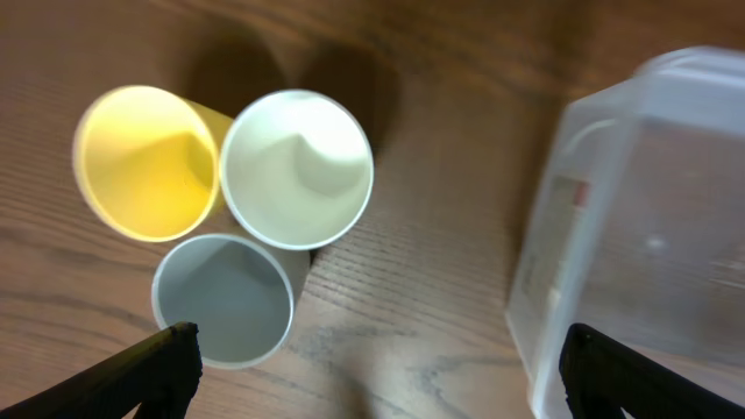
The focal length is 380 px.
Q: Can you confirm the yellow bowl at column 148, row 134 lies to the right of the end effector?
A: no
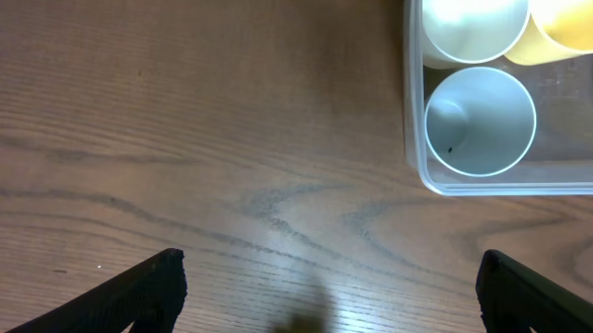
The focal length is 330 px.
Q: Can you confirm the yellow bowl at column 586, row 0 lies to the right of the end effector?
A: yes
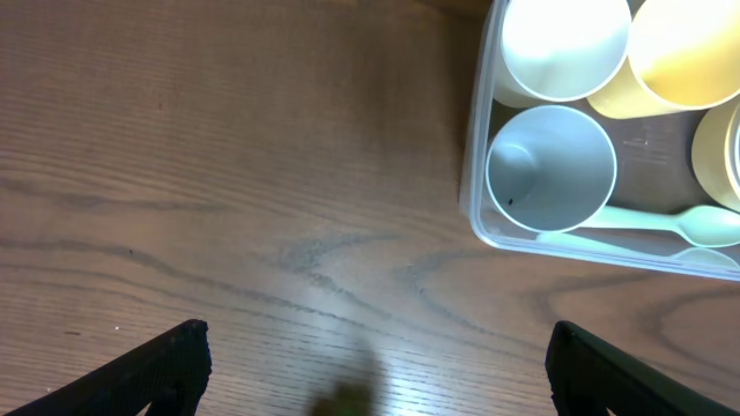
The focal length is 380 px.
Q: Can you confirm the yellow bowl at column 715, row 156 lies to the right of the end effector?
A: yes
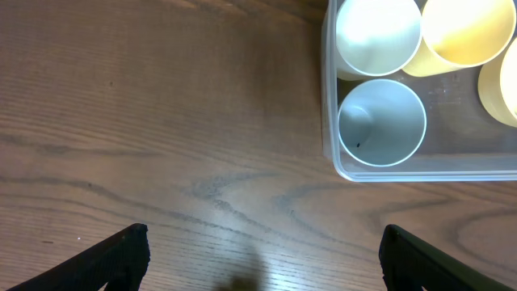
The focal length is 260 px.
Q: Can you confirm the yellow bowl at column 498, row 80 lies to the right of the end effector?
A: yes
